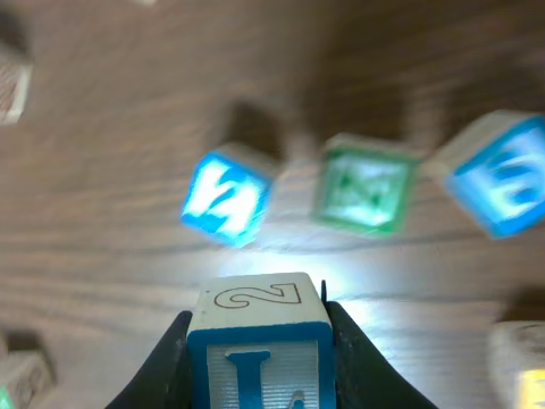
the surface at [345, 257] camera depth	0.174 m
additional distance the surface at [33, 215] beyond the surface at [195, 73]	0.038 m
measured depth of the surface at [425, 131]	0.152 m
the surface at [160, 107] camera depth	0.168 m
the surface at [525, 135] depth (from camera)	0.119 m
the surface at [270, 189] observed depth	0.141 m
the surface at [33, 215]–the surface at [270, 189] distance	0.147 m
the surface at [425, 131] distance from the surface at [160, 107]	0.116 m
